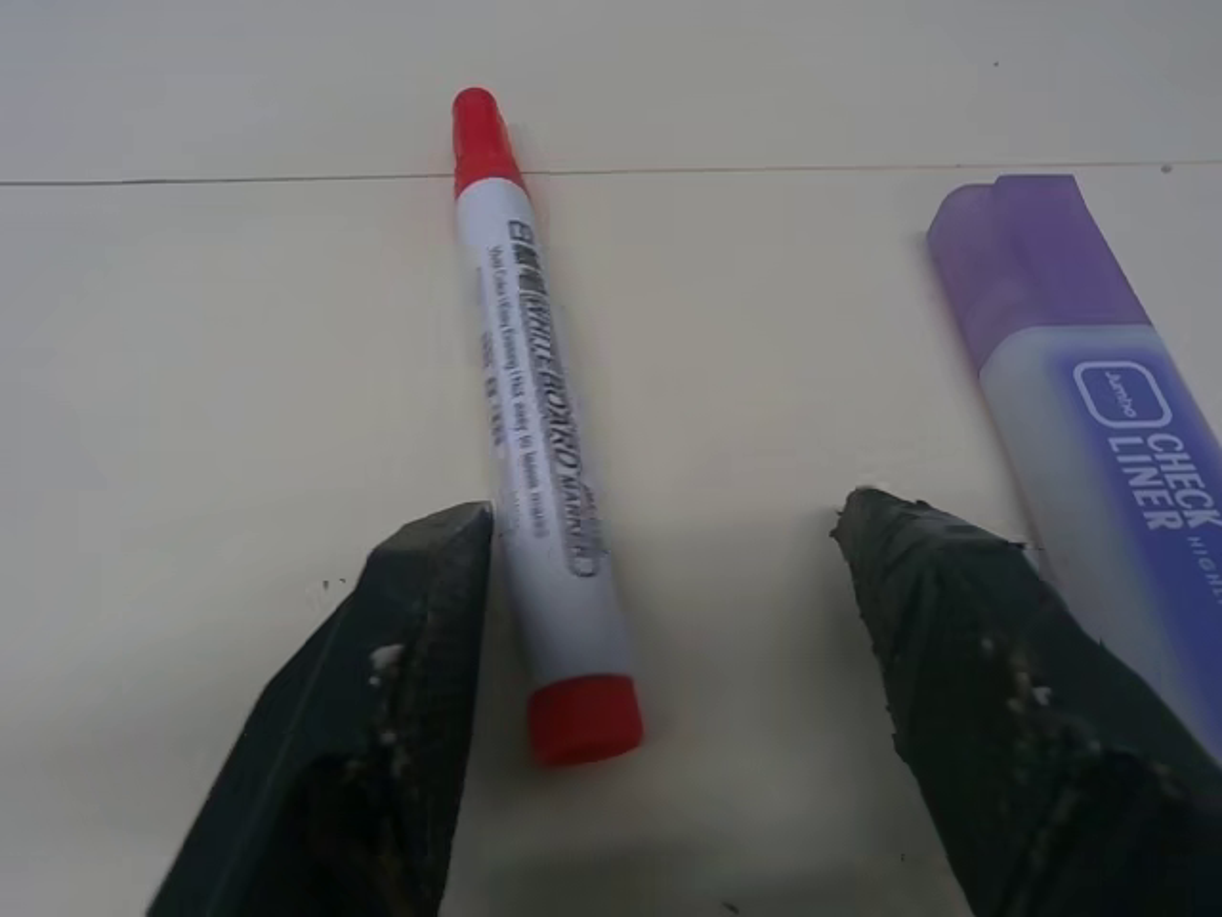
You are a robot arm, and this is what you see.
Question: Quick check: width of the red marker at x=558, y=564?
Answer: 1.2 cm

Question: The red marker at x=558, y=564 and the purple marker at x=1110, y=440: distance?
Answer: 7.9 cm

